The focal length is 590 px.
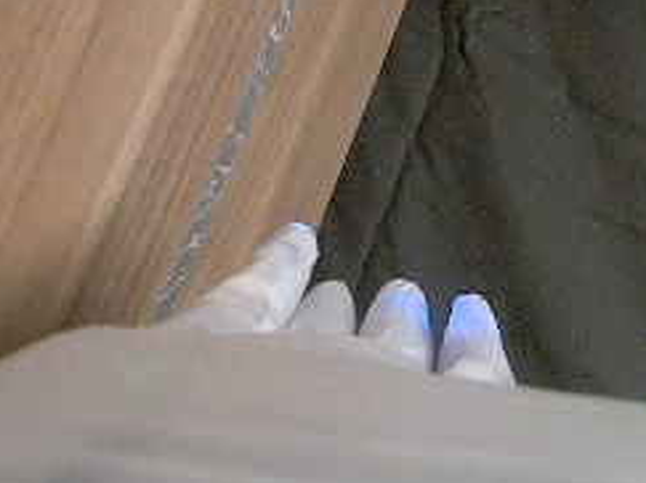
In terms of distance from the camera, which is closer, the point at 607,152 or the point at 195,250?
the point at 195,250

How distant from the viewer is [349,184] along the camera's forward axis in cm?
55.8

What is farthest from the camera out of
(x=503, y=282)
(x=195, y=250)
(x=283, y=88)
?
(x=503, y=282)

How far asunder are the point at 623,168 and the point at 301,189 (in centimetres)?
32.0

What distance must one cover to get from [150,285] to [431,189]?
0.338m

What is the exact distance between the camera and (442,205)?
549mm

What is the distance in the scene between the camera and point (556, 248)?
20.89 inches

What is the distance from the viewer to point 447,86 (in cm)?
56.6

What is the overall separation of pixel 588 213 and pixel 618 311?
0.091 m

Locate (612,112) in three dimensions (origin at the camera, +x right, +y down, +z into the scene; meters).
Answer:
(0.287, -0.118, 0.547)

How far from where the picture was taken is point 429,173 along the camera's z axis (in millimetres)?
555

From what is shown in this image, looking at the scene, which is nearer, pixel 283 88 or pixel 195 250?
pixel 195 250

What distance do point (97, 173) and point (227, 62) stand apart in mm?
83

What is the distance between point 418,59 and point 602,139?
7.60 inches

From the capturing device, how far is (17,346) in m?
0.201

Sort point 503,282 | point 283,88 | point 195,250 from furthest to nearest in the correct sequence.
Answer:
point 503,282 → point 283,88 → point 195,250

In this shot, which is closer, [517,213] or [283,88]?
[283,88]

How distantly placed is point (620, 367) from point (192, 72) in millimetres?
451

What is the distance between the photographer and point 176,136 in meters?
0.249

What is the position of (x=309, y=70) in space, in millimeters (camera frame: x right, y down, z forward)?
(-4, -95, 372)

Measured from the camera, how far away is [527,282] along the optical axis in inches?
20.80

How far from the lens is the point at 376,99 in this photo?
22.29 inches

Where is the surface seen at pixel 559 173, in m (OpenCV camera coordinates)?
(0.230, -0.061, 0.542)
